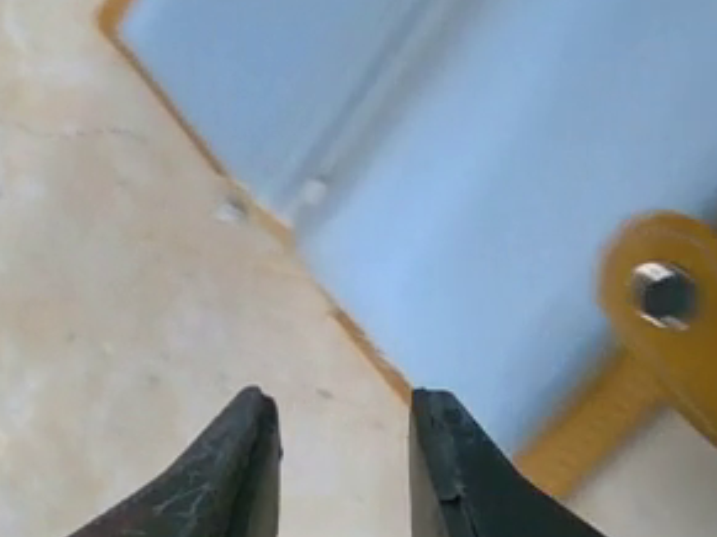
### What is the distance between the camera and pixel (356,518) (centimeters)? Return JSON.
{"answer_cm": 22.2}

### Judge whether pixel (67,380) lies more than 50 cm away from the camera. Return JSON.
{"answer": false}

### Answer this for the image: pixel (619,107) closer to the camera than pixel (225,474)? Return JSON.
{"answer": false}

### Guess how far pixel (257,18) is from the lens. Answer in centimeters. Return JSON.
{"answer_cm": 22.5}

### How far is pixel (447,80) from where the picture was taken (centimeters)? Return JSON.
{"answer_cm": 19.9}

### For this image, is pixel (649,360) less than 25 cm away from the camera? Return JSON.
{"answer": true}

